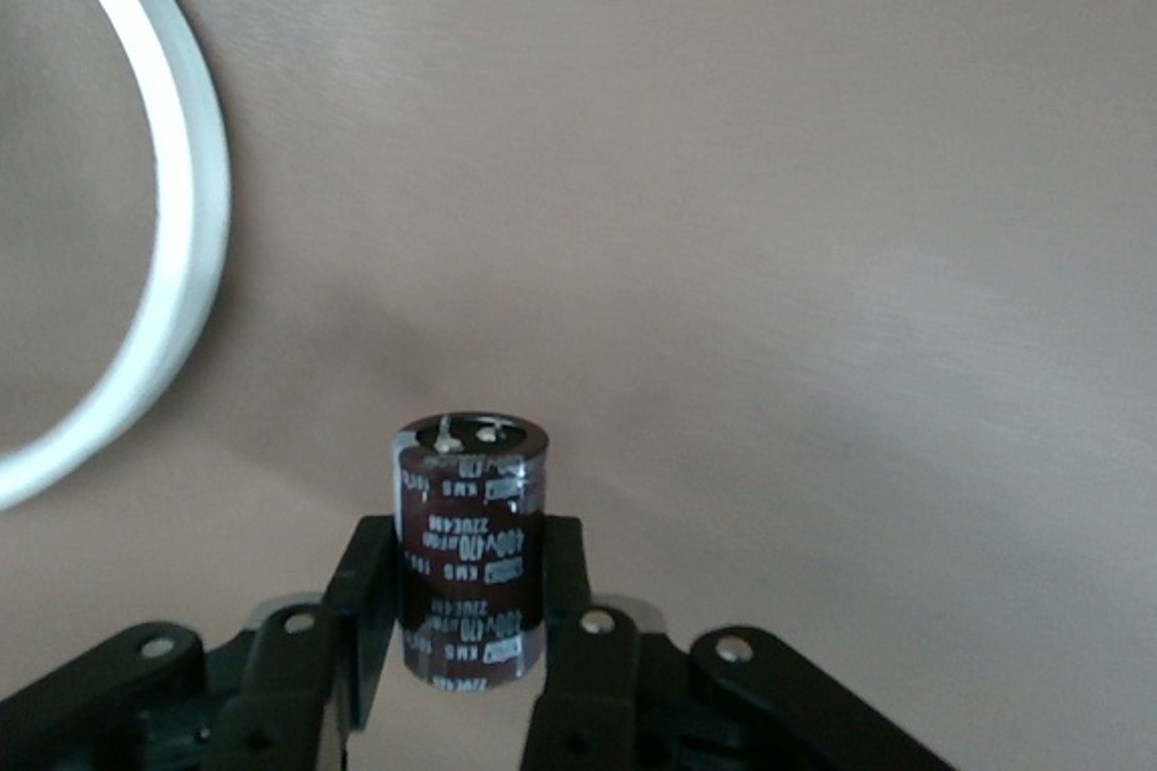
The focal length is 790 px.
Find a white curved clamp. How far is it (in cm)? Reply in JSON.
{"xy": [166, 205], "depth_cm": 16.7}
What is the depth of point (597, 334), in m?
0.198
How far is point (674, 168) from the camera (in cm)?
19.2
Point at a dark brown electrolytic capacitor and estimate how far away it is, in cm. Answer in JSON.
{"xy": [470, 508], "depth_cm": 13.8}
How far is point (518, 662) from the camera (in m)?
0.147
